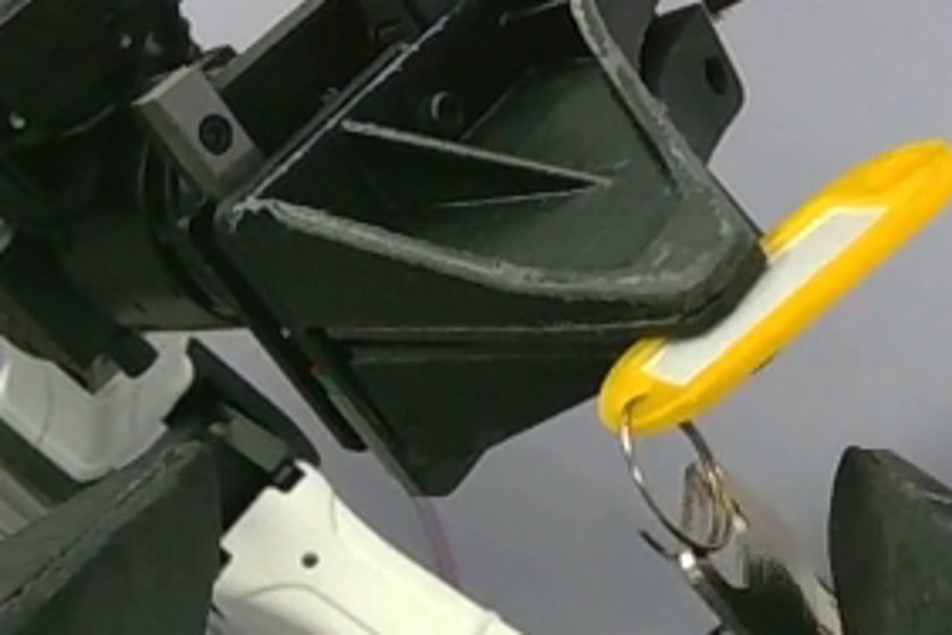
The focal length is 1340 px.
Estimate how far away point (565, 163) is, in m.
0.185
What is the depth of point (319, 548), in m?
0.550
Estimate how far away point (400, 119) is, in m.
0.204
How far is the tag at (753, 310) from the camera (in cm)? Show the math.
Real span ~ 4.6 cm
Edges: (613, 428), (950, 146)
Span in pixels = sqrt((950 - 613)**2 + (428 - 146)**2) = 439 px
Distance = focal length * real span / span in pixels = 1340 * 4.6 / 439 = 14.0 cm
